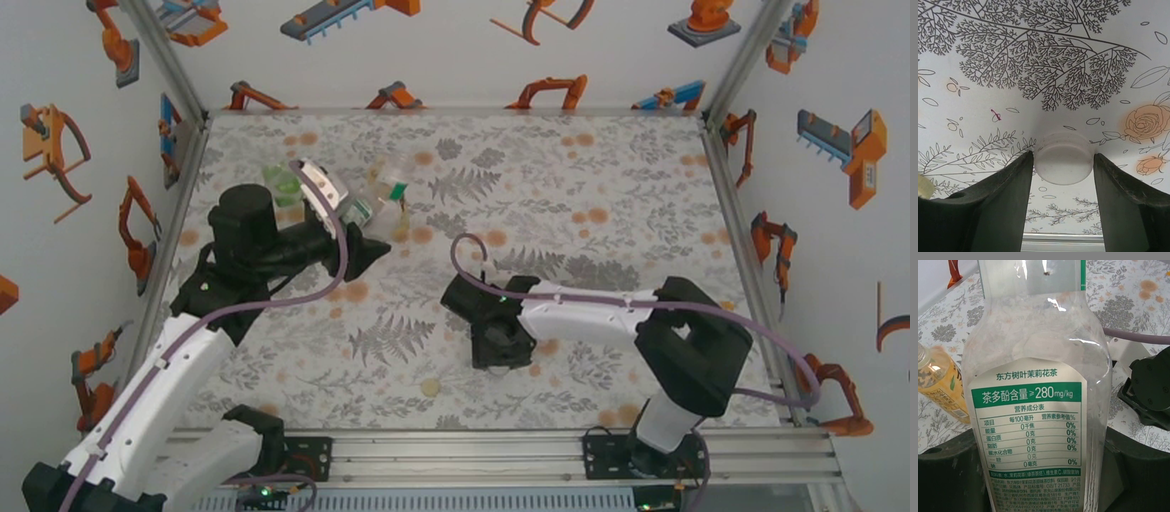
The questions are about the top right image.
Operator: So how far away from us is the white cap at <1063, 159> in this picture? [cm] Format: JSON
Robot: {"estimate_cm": 13.6}
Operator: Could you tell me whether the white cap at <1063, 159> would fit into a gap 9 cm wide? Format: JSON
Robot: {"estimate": true}
